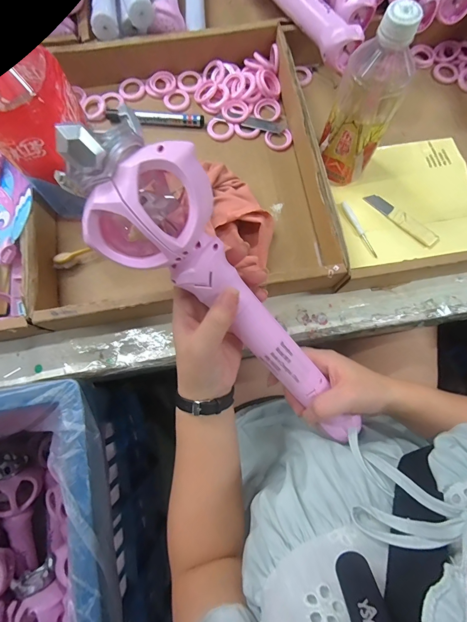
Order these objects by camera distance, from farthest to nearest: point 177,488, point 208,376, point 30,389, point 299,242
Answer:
point 299,242 → point 30,389 → point 177,488 → point 208,376

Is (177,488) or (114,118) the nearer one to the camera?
(177,488)

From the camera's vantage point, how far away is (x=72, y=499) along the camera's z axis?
32.6 cm

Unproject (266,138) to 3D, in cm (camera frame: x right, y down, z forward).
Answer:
(4.6, -24.2, 45.1)

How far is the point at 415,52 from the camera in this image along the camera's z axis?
19.21 inches

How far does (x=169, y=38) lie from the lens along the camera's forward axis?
436 mm

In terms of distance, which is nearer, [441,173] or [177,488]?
[177,488]

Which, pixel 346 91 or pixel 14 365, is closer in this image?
pixel 346 91

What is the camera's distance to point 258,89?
45.3 centimetres

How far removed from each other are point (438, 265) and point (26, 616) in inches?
31.98

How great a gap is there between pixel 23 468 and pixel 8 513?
0.072 metres

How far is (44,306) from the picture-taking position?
351 mm

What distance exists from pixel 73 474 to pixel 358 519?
27.3 centimetres

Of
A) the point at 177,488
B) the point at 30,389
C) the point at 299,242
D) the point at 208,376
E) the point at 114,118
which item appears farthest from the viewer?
the point at 114,118

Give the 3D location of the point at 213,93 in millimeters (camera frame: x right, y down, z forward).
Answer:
(-28, -310, 459)

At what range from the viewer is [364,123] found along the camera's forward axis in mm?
346

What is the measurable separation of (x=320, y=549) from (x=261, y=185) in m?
0.400

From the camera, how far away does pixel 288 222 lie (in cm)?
42.4

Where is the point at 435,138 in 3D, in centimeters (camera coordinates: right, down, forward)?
(29.1, -24.8, 46.3)

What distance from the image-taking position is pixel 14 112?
272 mm

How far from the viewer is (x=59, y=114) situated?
0.292 meters

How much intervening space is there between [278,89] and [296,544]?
1.779 feet

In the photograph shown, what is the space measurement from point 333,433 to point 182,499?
16.7 cm
